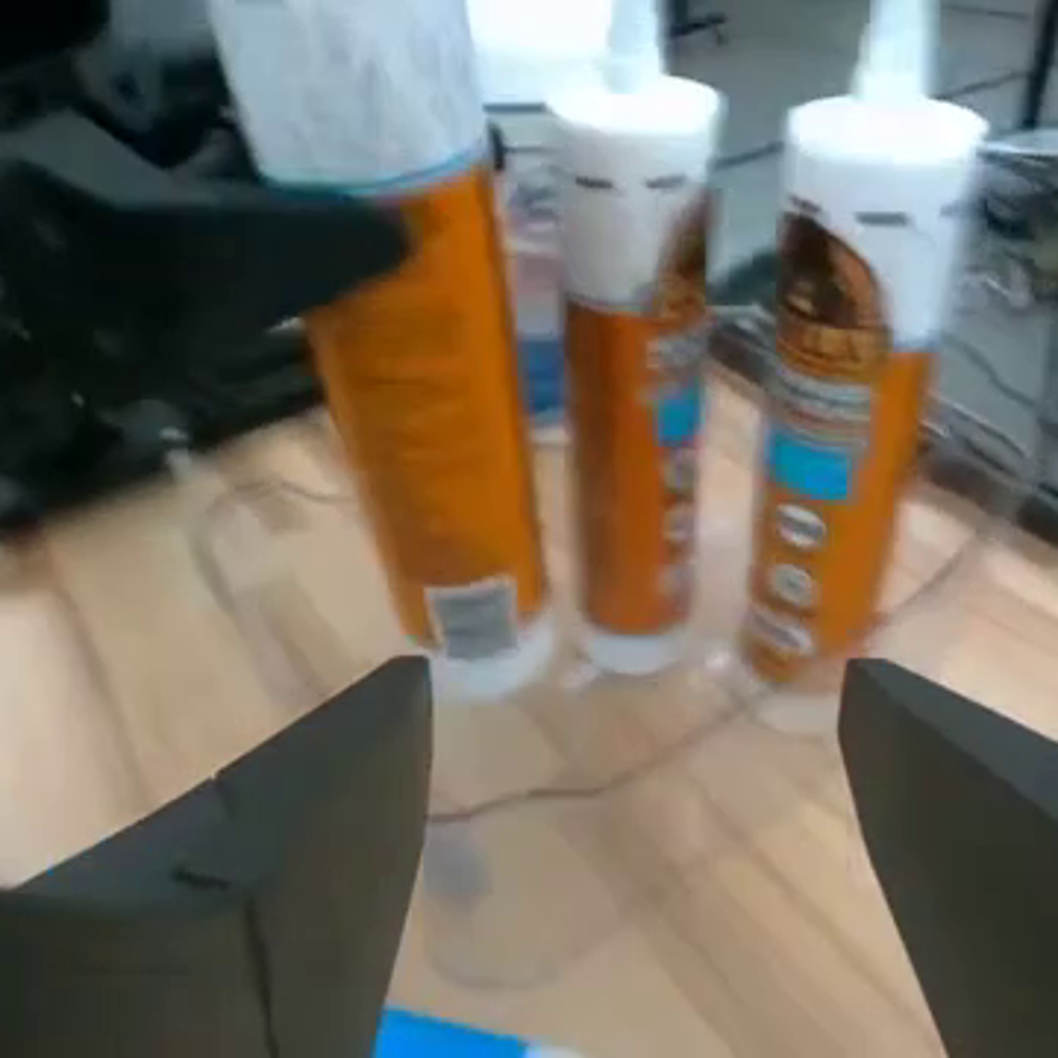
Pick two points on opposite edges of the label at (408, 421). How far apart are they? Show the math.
Actual size ~ 4.5 cm
Edge pixels: (340, 431), (520, 405)
Apparent size = sqrt((520 - 340)**2 + (431 - 405)**2) = 182 px
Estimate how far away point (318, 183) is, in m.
0.188
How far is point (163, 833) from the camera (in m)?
0.065
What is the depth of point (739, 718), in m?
0.375
